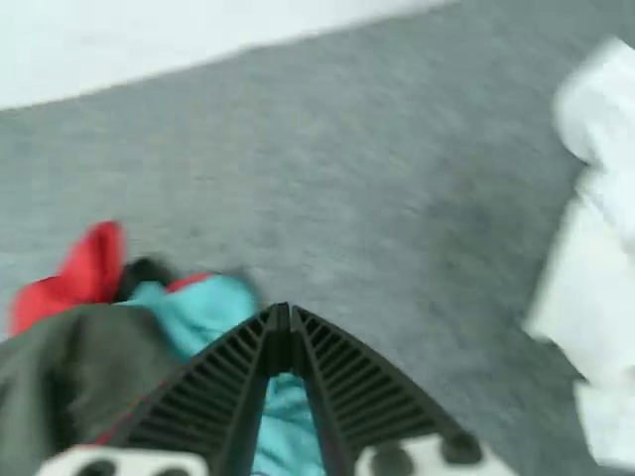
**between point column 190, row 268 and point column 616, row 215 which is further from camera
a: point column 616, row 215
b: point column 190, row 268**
b

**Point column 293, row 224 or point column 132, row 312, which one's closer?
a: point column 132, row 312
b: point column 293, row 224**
a

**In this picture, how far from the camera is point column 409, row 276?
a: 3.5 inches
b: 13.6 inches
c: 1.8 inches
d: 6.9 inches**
b

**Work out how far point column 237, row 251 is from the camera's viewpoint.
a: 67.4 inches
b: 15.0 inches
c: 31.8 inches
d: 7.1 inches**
b

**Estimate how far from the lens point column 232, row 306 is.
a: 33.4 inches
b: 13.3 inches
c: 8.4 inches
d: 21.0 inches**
b

